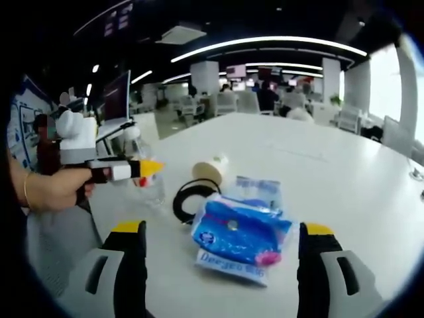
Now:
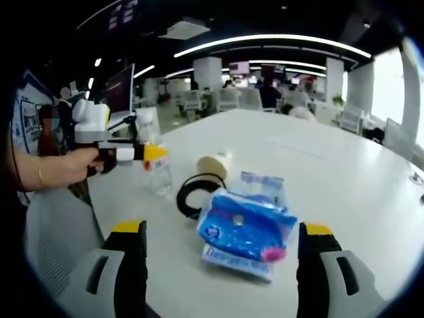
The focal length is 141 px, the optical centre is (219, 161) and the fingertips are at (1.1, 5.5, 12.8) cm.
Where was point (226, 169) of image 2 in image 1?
[221, 174]
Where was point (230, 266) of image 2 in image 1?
[225, 271]
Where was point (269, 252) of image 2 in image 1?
[264, 256]
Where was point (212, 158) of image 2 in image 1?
[208, 163]
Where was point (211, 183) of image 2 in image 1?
[206, 189]
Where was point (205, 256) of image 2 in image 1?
[200, 260]
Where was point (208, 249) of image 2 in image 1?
[202, 254]
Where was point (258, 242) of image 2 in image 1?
[252, 247]
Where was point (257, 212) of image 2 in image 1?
[251, 217]
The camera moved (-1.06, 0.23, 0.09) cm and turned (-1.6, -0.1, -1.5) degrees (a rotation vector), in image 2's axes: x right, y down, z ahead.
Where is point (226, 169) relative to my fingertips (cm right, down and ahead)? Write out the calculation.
Same point in image 1: (221, 174)
Lens distortion: small
With the camera's turn undone = (221, 174) rotated by (1.6, 0.1, 1.5) degrees = (221, 170)
Parallax in x = 221 - 226 = -5 px, too small to triangulate
Depth ≈ 29.9 cm
Right of the camera = (x - centre x) × depth / focal length = (226 - 219) × 29.9 / 141 = 1.5 cm
Down from the camera = (y - centre y) × depth / focal length = (169 - 161) × 29.9 / 141 = 1.7 cm
From the fingertips = (right, down, depth) - fingertips = (1.5, 1.7, 29.9) - (1.1, 5.5, 12.8) = (0.4, -3.8, 17.1) cm
Would the fingertips close on that exact spot? no
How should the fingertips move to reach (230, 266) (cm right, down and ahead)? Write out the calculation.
Same point in image 1: (225, 271)
Lens distortion: too large to triangulate
Depth ≈ 13.7 cm
Right of the camera ≈ 1.4 cm
Down from the camera ≈ 12.8 cm
From the fingertips = (right, down, depth) - fingertips = (1.4, 12.8, 13.7) - (1.1, 5.5, 12.8) = (0.3, 7.3, 0.9) cm
Would the fingertips close on that exact spot? no
